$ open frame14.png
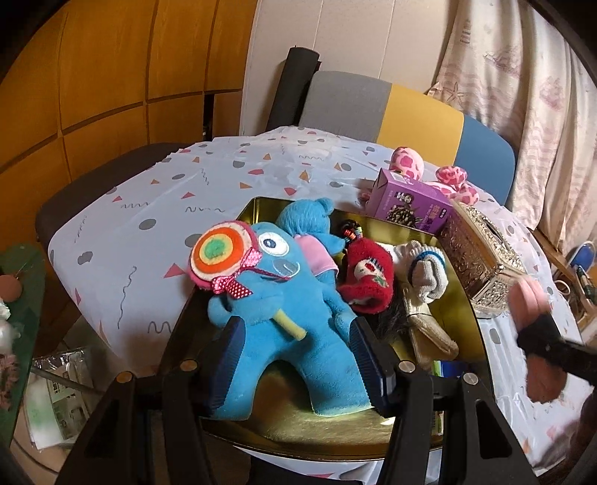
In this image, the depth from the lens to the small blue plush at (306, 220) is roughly 25.6 cm.
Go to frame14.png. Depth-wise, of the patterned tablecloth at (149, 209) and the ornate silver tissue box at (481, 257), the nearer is the ornate silver tissue box.
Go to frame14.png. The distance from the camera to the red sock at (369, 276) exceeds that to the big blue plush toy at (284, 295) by 4.4 cm.
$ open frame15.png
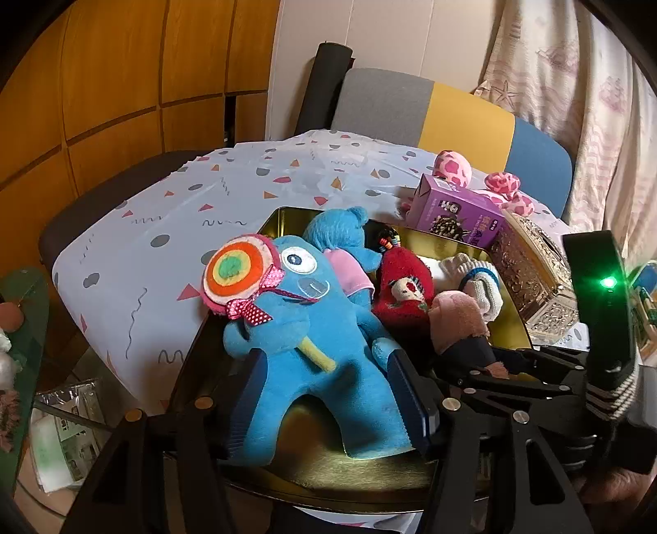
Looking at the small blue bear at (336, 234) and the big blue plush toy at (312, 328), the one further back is the small blue bear.
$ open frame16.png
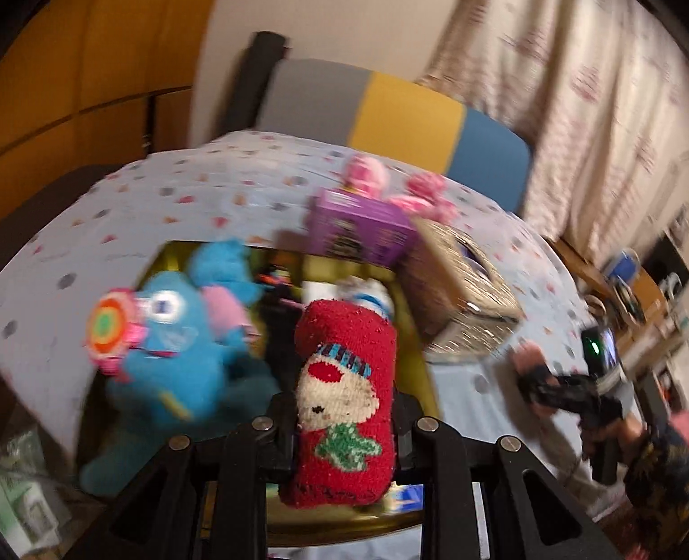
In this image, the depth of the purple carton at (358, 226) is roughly 31.9 cm.
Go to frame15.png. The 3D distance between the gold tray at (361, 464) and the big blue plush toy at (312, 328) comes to 11.1 cm.
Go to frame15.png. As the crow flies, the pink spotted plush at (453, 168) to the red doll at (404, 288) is 28.1 cm.
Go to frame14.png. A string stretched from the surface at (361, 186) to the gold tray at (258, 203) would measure 28.3 cm.
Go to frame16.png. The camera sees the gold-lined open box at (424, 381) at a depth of 22.8 cm.
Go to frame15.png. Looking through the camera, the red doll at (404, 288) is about 20.6 cm away.
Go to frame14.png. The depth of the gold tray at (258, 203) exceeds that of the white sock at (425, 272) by 9.4 cm.
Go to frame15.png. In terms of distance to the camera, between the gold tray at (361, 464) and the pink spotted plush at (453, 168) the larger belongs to the pink spotted plush.
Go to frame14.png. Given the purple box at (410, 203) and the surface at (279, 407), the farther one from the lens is the purple box at (410, 203).
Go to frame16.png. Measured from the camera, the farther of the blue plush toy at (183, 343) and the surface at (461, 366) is the surface at (461, 366).
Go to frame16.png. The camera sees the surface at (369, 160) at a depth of 40.6 cm.
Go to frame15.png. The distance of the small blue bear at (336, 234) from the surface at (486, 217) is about 20.2 cm.
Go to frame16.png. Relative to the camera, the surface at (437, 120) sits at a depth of 88.3 cm.
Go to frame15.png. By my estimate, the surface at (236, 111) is 95.0 cm from the camera.
